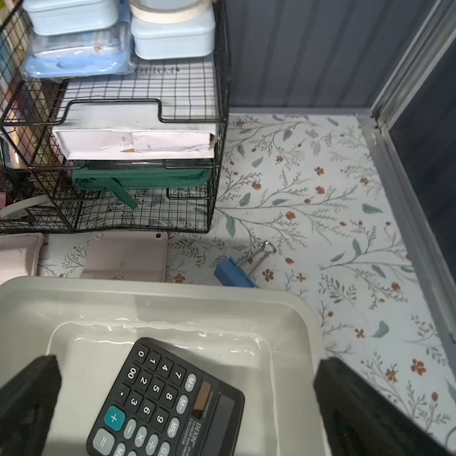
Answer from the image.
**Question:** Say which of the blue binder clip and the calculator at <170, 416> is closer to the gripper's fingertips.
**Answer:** calculator

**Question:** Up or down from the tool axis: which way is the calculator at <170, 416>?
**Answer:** down

